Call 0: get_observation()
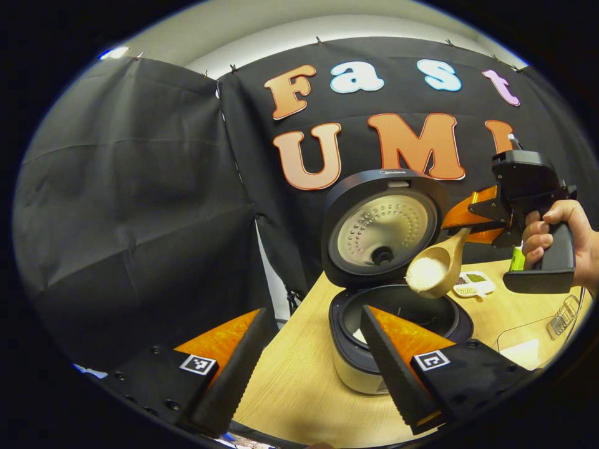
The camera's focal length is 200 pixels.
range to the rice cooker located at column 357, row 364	202 mm.
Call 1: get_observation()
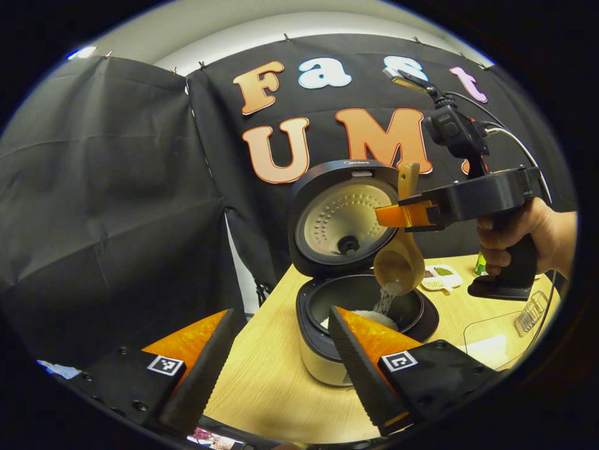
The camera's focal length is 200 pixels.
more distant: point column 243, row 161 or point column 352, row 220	Point column 243, row 161.
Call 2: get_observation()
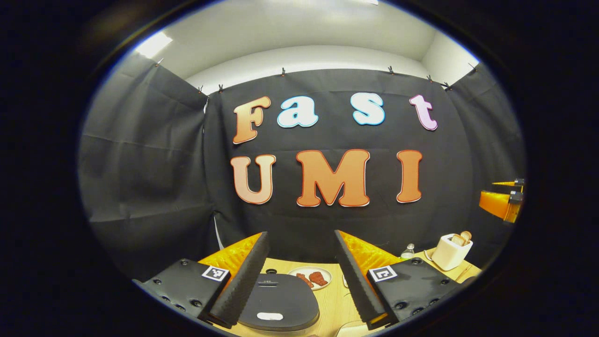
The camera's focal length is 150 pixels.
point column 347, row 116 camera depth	714 mm.
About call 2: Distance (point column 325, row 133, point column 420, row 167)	530 mm.
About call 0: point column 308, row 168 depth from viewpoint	846 mm.
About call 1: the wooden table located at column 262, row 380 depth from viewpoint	274 mm.
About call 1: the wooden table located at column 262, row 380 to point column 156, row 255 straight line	589 mm.
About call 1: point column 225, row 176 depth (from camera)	972 mm.
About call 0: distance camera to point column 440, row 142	547 mm.
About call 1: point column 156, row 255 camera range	575 mm.
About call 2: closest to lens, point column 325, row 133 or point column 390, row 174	Point column 390, row 174.
